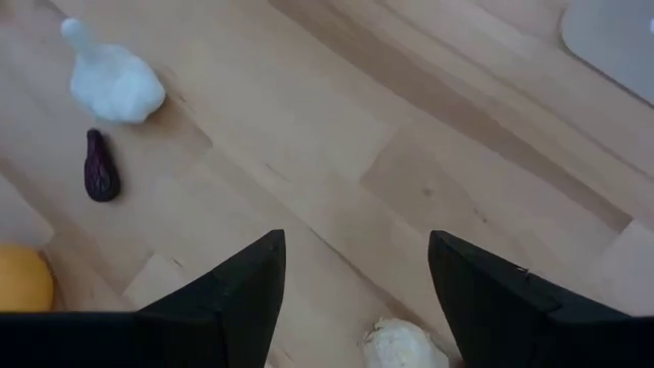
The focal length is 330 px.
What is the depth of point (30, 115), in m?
0.28
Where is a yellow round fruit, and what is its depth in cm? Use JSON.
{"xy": [26, 277], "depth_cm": 23.5}
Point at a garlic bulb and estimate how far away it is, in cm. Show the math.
Pixel: (399, 346)
Edges: (364, 343), (432, 343)
Size in pixels = 432 - 364 = 68 px
Real size ≈ 4.1 cm
Distance = focal length × real size / size in pixels = 330 × 4.1 / 68 = 19.9 cm
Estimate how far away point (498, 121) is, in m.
0.23
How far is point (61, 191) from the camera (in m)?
0.27
